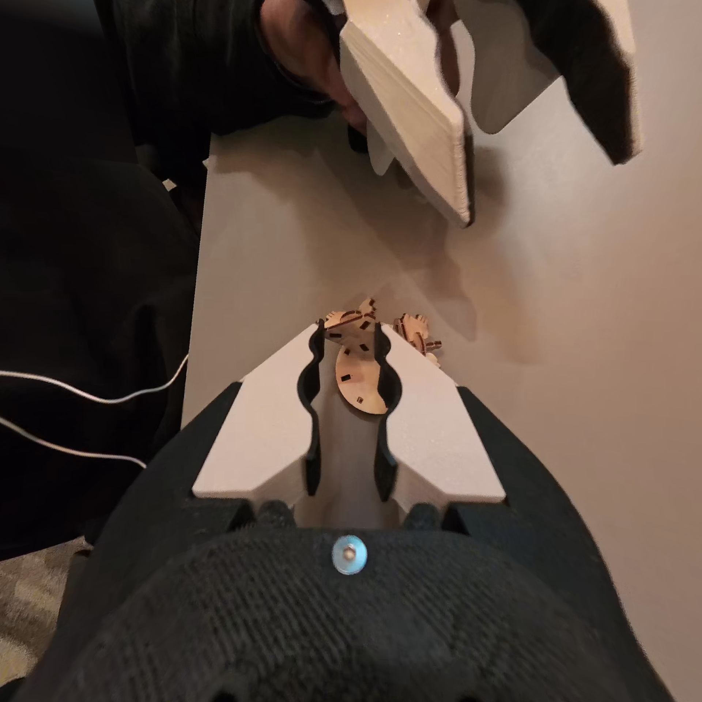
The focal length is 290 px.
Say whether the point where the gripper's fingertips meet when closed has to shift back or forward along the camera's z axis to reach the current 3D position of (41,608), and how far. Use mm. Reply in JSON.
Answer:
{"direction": "forward", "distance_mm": 1147}

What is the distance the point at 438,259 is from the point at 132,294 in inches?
9.23

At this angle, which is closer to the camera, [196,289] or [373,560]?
[373,560]

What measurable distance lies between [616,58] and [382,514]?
0.20m

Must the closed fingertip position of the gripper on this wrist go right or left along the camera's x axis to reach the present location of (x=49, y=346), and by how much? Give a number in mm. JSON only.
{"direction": "left", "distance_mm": 191}

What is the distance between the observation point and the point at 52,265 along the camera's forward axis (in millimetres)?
200

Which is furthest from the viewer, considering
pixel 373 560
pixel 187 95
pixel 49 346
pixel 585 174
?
pixel 187 95

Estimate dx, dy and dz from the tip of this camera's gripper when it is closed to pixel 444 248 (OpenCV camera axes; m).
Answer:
(0.055, -0.046, 0.021)

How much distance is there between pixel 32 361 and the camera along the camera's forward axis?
6.97 inches

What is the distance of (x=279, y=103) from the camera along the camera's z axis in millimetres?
224

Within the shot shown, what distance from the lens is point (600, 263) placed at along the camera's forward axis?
0.470 ft

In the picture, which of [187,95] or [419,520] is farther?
[187,95]

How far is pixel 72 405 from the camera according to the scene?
0.627 ft

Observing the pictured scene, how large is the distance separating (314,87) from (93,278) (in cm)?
20.5

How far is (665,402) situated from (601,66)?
0.420ft

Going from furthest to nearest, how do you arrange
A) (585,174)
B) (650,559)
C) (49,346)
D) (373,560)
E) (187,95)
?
(187,95), (49,346), (585,174), (650,559), (373,560)

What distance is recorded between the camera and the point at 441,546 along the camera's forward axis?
5.1 cm

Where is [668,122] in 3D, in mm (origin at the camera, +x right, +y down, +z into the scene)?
(154, -111, 143)

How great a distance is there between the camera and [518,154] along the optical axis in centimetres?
16.7

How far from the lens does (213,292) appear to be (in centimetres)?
23.8

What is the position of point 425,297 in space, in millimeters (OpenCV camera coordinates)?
(44, -31, 173)

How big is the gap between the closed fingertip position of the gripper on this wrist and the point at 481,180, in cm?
11.6

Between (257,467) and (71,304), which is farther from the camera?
(71,304)

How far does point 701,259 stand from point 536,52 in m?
0.11

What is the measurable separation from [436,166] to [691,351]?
138 millimetres

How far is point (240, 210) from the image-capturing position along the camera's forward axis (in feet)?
0.80

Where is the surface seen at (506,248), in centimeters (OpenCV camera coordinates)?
(8.5, -5.6, 16.1)
